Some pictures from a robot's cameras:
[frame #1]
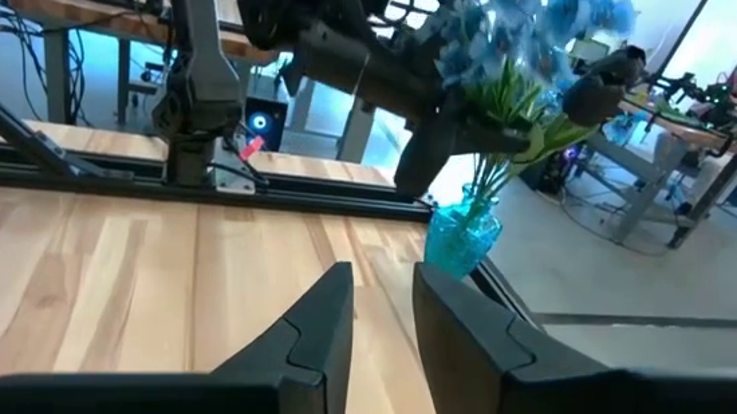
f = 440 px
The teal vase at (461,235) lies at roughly 508 millimetres from the camera.
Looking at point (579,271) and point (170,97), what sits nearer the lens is point (170,97).
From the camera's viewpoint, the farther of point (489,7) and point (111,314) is point (111,314).
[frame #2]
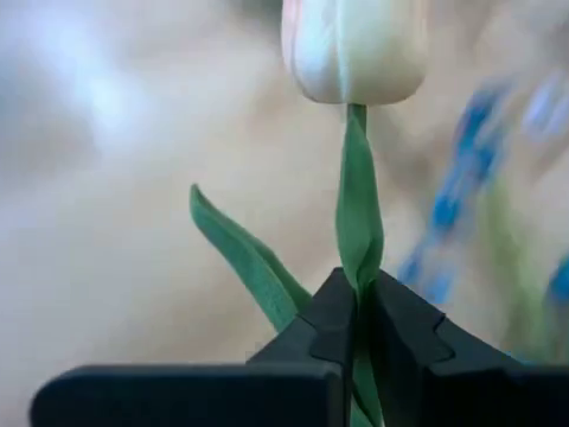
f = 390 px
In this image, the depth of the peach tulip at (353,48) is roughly 90 millimetres.
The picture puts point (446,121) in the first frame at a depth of 352 millimetres.
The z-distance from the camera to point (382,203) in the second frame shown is 232 millimetres.
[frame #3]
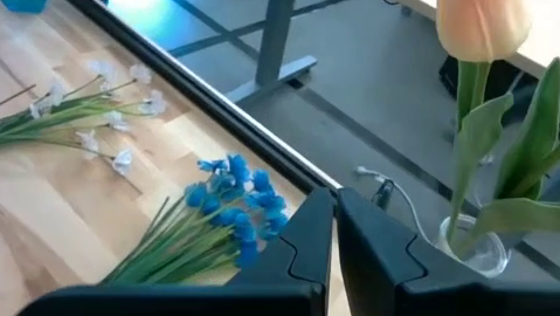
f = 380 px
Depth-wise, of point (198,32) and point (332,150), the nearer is point (332,150).
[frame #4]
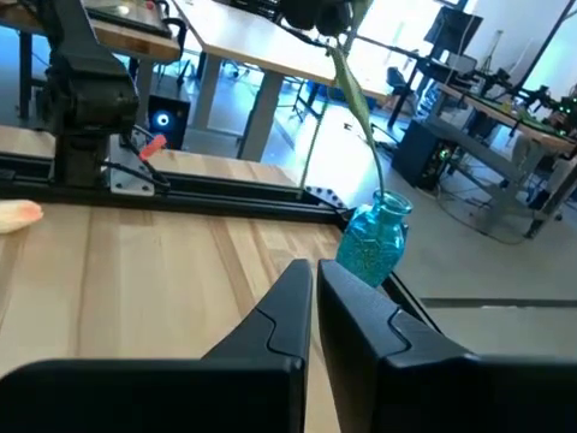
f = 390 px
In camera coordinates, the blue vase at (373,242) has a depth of 427 millimetres.
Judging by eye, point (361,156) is 3634 millimetres from the camera.
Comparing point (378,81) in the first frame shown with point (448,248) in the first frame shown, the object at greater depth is point (448,248) in the first frame shown.
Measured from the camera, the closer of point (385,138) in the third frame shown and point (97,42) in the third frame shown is point (97,42) in the third frame shown.
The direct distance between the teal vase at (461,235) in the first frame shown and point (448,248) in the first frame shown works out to 23 millimetres.
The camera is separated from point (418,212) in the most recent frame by 3040 millimetres.
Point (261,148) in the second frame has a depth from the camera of 250 millimetres.
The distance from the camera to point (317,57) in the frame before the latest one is 2142 millimetres.
